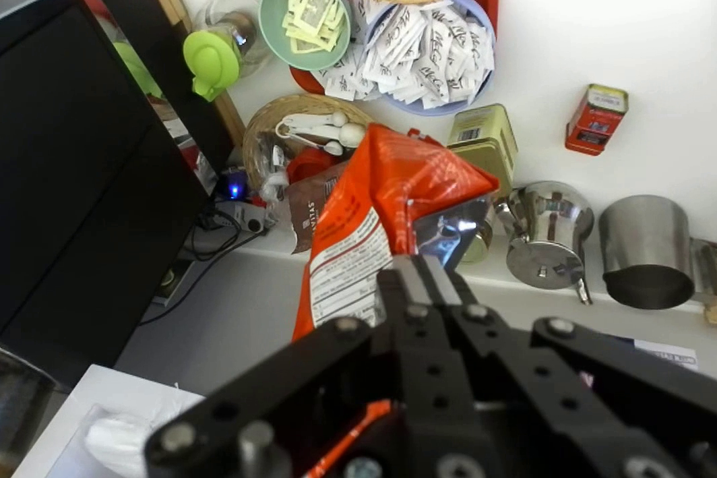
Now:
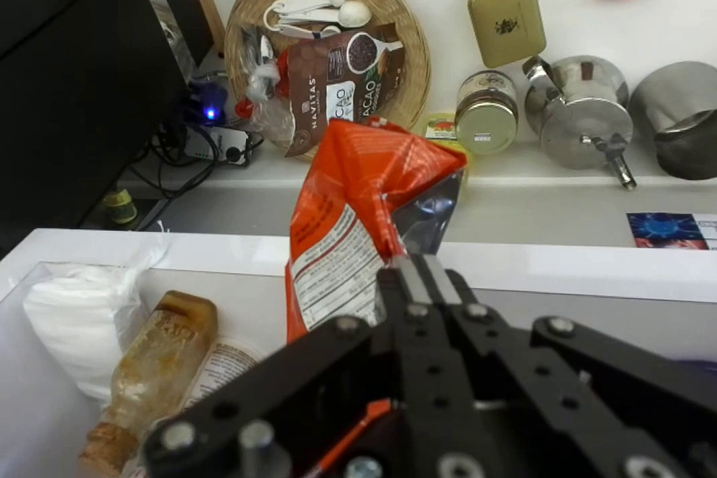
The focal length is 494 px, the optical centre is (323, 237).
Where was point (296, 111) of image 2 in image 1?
[298, 228]
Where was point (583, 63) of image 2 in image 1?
[554, 192]
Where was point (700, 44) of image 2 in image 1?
[666, 181]
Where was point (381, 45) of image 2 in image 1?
hidden
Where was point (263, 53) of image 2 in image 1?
[275, 162]
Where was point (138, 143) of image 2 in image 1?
[168, 265]
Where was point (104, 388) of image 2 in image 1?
out of view
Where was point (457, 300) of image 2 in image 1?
on the gripper
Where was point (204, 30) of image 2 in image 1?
[226, 138]
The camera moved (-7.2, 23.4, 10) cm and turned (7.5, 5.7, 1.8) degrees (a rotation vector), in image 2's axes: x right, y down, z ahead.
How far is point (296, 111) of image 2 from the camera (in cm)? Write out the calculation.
In image 1: (298, 228)
Lens distortion: small
With the camera's turn undone = (298, 228) rotated by (-7.5, -5.7, -1.8) degrees = (249, 295)
Disparity in y = 295 − 111 = 184 px
Pixels from centre = 295 − 237 = 58 px
Depth = (focal length × move down − pixels from centre × move ahead) ÷ disparity = (494 × 23.4 − 58 × 10) ÷ 184 = (11559.6 − 580) ÷ 184 = 10979.6 ÷ 184 = 59.7 cm
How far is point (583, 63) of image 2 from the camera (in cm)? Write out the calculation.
In image 1: (554, 192)
Lens distortion: small
With the camera's turn undone = (554, 192) rotated by (-7.5, -5.7, -1.8) degrees = (495, 251)
Disparity in y = 251 − 63 = 188 px
Pixels from centre = 251 − 237 = 14 px
Depth = (focal length × move down − pixels from centre × move ahead) ÷ disparity = (494 × 23.4 − 14 × 10) ÷ 188 = (11559.6 − 140) ÷ 188 = 11419.6 ÷ 188 = 60.7 cm
